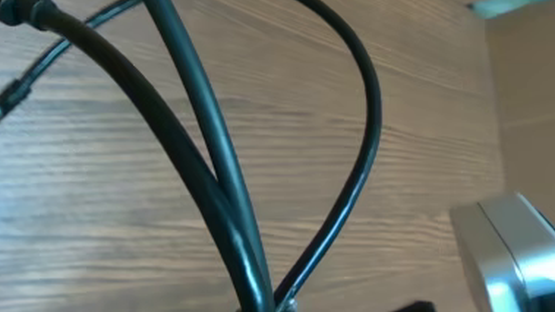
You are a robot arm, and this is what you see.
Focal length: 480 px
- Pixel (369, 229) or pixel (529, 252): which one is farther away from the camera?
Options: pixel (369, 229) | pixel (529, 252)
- pixel (369, 229)
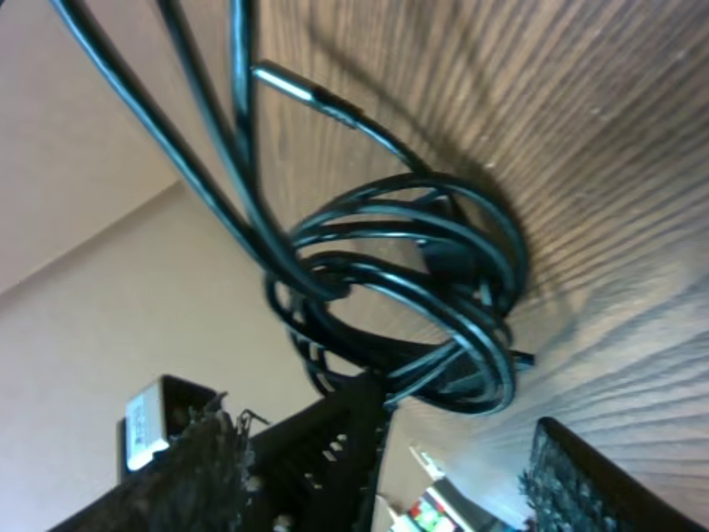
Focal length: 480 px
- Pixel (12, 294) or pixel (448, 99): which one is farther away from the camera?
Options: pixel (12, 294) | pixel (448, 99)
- pixel (12, 294)
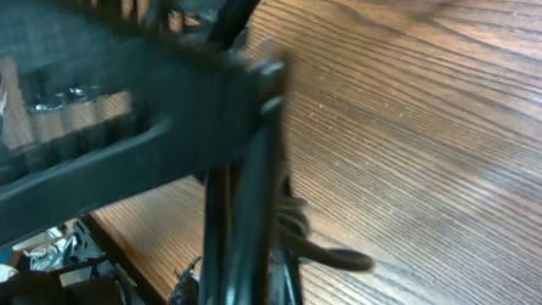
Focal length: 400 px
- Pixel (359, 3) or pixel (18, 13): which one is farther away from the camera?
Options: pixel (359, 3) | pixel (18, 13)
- pixel (359, 3)
